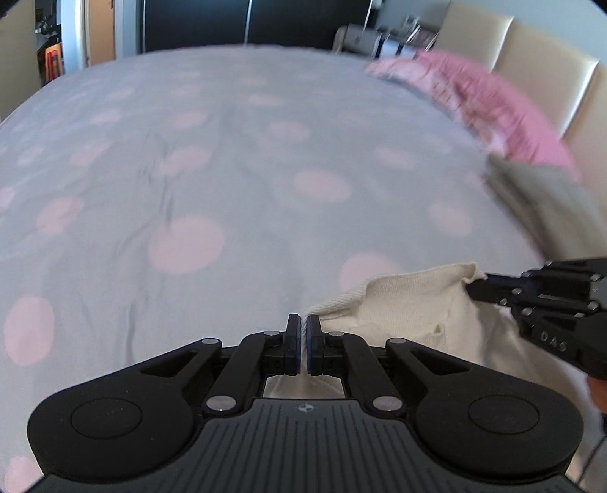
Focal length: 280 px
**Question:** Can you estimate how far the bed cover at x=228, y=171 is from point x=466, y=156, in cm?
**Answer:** 49.8

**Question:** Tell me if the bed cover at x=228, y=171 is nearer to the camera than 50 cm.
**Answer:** yep

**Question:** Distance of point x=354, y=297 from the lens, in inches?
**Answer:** 6.6

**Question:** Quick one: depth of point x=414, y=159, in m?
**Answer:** 0.445

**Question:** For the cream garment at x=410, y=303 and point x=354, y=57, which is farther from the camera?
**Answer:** point x=354, y=57

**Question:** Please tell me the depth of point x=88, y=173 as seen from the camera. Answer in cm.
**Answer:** 28.2

